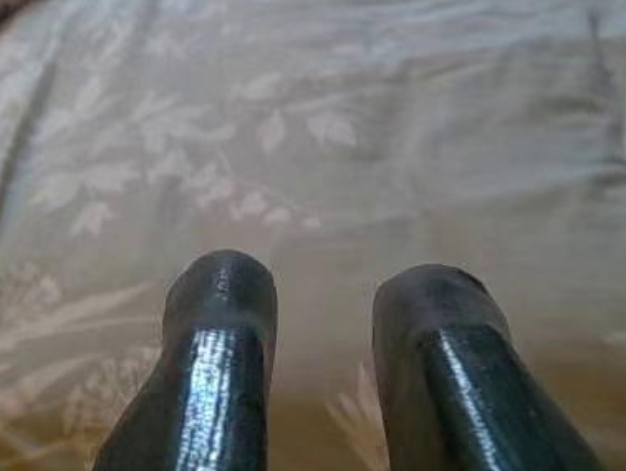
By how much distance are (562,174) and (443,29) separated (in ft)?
0.552

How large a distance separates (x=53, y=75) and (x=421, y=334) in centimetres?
52.6

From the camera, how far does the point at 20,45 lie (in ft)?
1.855

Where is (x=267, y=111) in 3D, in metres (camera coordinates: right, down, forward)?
(-0.033, -0.087, 0.472)

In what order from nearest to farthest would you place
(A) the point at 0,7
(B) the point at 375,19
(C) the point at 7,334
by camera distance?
(C) the point at 7,334 < (B) the point at 375,19 < (A) the point at 0,7

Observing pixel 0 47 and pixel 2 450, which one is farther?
pixel 0 47

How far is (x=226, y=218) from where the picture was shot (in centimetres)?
41.0

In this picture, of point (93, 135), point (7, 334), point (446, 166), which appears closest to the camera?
point (7, 334)

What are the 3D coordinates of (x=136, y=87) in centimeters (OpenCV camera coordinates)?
(-13.6, -11.4, 50.8)

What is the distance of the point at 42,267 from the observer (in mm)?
399

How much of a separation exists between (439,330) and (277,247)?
1.037ft

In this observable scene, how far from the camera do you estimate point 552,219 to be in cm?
38.1

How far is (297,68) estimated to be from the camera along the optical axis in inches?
19.71

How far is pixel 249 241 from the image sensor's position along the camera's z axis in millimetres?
395

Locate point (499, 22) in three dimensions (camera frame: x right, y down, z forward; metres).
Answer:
(0.136, -0.157, 0.507)

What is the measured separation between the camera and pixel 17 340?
1.203ft

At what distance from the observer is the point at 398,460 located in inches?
3.35

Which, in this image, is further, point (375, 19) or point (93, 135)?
point (375, 19)

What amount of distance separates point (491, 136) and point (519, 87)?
5.3 centimetres

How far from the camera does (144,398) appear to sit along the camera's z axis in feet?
0.229

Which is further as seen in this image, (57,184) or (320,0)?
(320,0)

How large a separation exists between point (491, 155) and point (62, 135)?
30.0 cm

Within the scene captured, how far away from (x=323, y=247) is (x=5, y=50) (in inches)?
14.37
